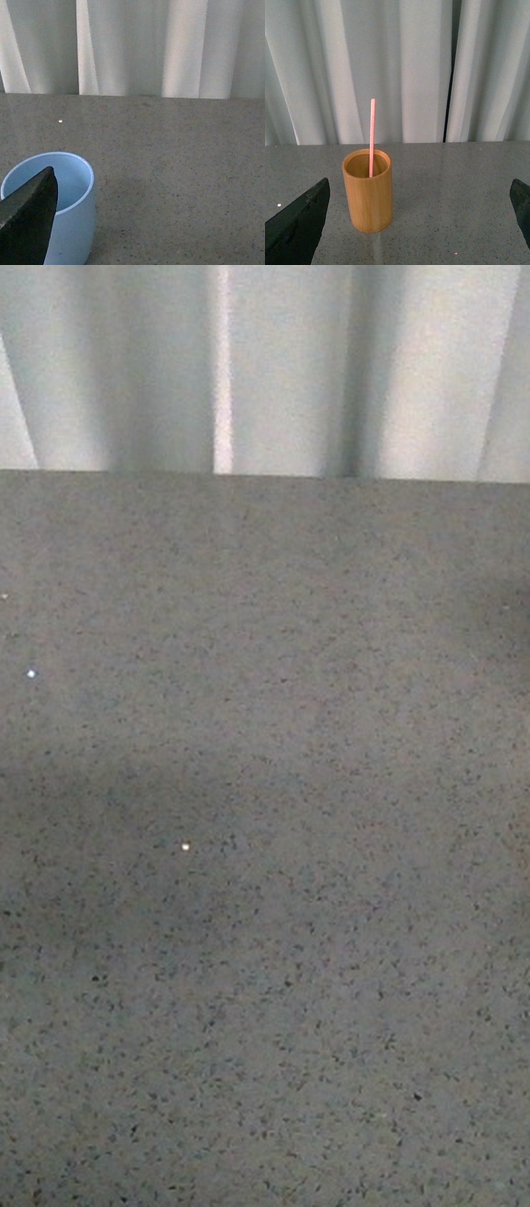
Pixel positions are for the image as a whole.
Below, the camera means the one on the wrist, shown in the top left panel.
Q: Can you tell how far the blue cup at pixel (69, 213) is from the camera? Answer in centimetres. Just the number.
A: 31.3
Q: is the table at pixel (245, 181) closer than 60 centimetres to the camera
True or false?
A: True.
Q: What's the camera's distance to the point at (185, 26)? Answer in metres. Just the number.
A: 0.559
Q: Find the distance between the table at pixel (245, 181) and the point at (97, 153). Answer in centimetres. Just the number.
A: 20.8
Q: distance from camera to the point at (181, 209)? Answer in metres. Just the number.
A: 0.439
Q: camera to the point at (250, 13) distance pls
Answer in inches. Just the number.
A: 21.8
